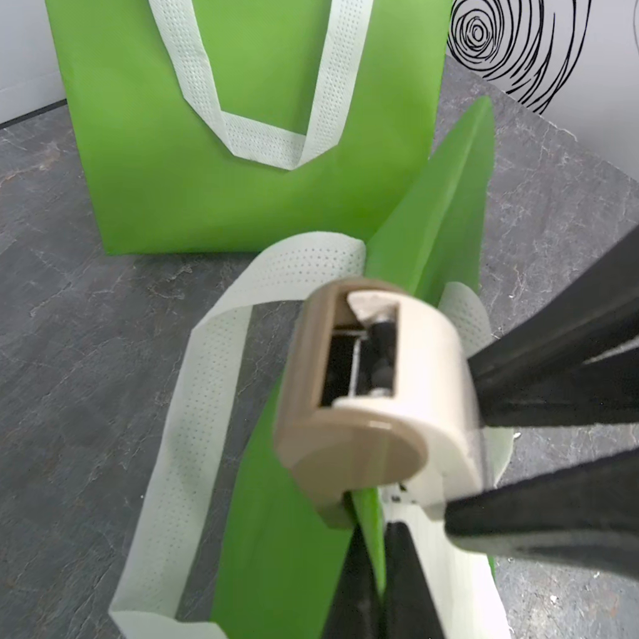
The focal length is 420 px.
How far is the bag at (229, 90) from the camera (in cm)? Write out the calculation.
True span ~ 23.7 cm
Opposite edges: (66, 90), (439, 90)
Span in pixels = 439 - 66 = 373 px
Distance = focal length * true span / span in pixels = 420 * 23.7 / 373 = 26.7 cm
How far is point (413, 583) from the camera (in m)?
0.074
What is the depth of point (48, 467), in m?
0.264
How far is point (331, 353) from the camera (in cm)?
7.1
